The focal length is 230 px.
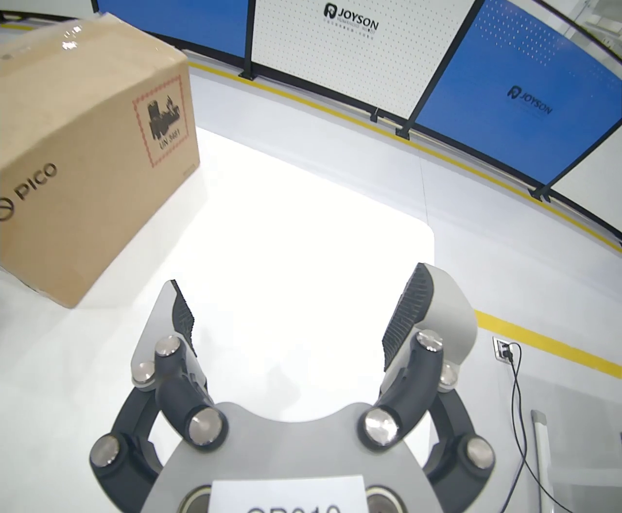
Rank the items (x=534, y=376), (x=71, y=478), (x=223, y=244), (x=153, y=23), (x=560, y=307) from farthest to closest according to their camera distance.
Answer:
1. (x=153, y=23)
2. (x=560, y=307)
3. (x=534, y=376)
4. (x=223, y=244)
5. (x=71, y=478)

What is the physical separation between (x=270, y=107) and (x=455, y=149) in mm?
1745

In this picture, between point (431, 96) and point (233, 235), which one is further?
point (431, 96)

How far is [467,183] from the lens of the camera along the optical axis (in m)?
1.884

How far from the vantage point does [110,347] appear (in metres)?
0.255

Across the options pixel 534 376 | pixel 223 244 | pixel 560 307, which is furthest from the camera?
pixel 560 307

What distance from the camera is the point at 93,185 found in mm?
227

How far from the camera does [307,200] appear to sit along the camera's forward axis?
1.412ft

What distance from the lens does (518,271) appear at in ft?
4.813

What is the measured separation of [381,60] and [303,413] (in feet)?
7.745

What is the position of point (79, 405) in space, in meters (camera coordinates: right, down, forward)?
(-0.225, 0.142, 0.225)

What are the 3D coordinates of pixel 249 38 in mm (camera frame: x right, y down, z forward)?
(-445, -1851, 1777)

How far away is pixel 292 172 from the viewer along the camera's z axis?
1.493 ft

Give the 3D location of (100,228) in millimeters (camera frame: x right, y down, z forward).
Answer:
(-230, -40, 258)

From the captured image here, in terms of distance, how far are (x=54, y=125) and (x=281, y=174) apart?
322 millimetres

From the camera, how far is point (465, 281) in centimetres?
129.9

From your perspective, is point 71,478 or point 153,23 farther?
point 153,23

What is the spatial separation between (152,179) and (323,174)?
1293 mm

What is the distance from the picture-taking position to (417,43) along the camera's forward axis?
5.141 feet

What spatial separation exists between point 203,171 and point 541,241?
2455 millimetres

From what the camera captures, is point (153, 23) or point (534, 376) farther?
point (153, 23)

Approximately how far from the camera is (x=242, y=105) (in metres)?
1.699

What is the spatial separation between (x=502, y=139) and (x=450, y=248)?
4.677ft
